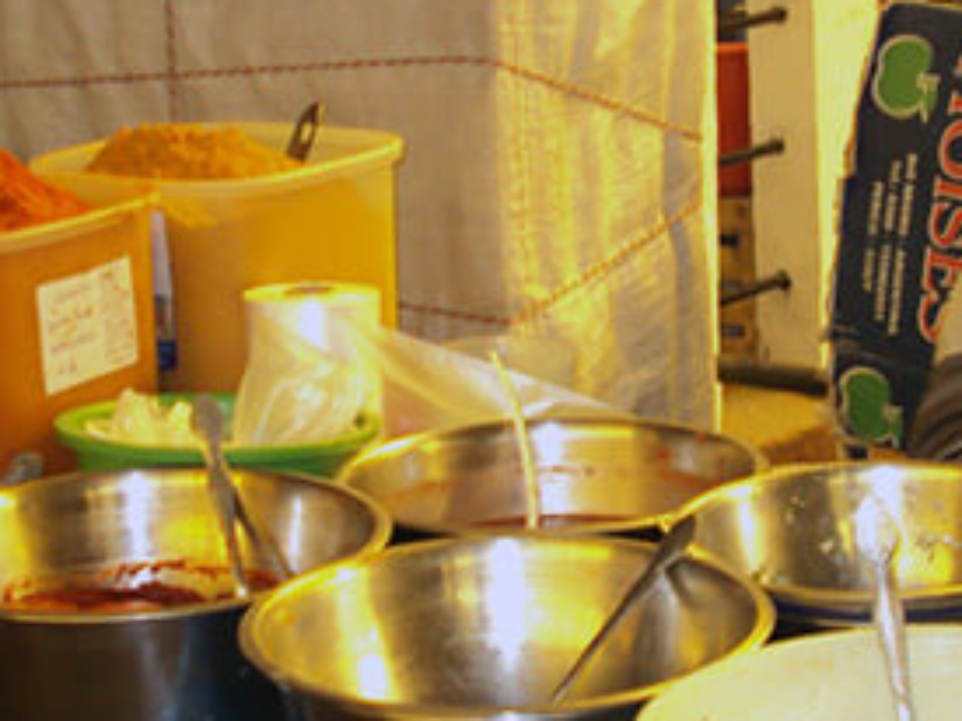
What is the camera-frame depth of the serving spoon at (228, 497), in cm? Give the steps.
Opposite edges: (192, 401), (270, 587)
Physical size across the view ≈ 15.3 cm
Size in pixels = √((270 − 192)² + (587 − 401)²) = 202 px
Focal length ≈ 2350 px
Depth = focal length × physical size ÷ size in pixels = 2350 × 15.3 ÷ 202 = 178.0 cm
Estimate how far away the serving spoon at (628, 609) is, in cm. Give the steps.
Opposite edges: (695, 521), (549, 698)
Physical size across the view ≈ 15.3 cm
Size in pixels = √((695 − 549)² + (698 − 521)²) = 229 px
Depth = focal length × physical size ÷ size in pixels = 2350 × 15.3 ÷ 229 = 157.0 cm
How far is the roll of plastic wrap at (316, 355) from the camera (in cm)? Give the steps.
Opposite edges: (306, 282), (306, 445)
Physical size across the view ≈ 14.7 cm
Size in pixels = 445 − 282 = 163 px
Depth = focal length × physical size ÷ size in pixels = 2350 × 14.7 ÷ 163 = 211.9 cm
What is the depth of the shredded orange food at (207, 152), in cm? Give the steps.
Opposite edges: (89, 162), (300, 162)
Physical size across the view ≈ 21.9 cm
Size in pixels = 300 − 89 = 211 px
Depth = focal length × physical size ÷ size in pixels = 2350 × 21.9 ÷ 211 = 243.9 cm
